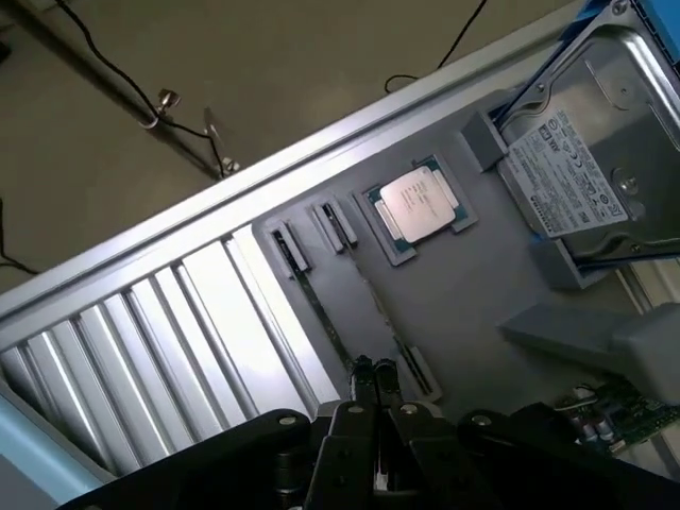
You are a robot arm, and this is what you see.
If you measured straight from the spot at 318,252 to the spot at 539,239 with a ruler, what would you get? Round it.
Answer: About 15 centimeters.
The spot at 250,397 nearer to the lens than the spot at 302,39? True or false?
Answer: True.
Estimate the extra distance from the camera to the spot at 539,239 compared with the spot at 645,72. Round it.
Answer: About 13 centimeters.
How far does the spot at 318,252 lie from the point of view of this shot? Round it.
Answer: About 28 centimeters.
